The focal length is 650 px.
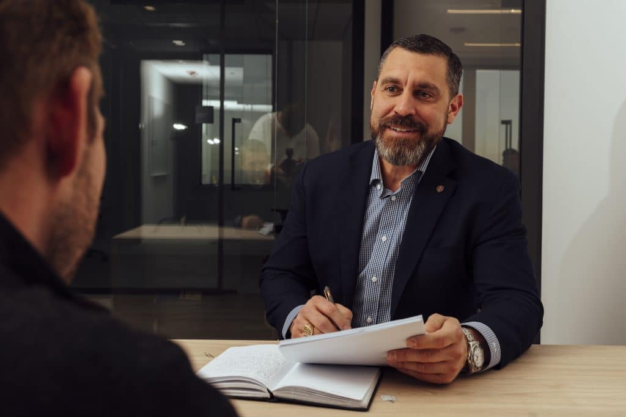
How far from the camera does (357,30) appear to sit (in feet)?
11.5

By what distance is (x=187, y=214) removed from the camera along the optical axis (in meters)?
3.46

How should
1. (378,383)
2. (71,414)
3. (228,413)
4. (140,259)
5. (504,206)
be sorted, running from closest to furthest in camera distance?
1. (71,414)
2. (228,413)
3. (378,383)
4. (504,206)
5. (140,259)

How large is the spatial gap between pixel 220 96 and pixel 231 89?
66 mm

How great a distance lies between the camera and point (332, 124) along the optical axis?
3.47 metres

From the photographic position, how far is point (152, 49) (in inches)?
131

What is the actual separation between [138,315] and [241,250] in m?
0.67

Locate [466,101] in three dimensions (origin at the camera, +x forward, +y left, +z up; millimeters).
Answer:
(3303, -783, 545)

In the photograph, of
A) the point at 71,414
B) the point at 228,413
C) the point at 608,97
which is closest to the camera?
the point at 71,414

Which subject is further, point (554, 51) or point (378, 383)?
point (554, 51)

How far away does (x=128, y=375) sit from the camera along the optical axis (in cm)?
41

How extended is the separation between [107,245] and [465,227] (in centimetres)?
228

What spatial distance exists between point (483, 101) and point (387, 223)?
5.28ft

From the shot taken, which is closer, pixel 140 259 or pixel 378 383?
pixel 378 383

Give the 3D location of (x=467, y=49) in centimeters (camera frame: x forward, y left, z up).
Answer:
(334, -79, 82)

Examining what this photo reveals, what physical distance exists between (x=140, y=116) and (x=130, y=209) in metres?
0.50

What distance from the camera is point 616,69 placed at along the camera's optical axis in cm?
214

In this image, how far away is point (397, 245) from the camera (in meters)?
1.78

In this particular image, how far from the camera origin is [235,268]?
3449 mm

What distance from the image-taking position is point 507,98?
2959 millimetres

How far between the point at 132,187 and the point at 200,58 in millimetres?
758

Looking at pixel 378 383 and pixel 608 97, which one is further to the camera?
pixel 608 97

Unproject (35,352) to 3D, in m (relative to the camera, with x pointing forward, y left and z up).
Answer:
(0.39, 0.17, -0.09)
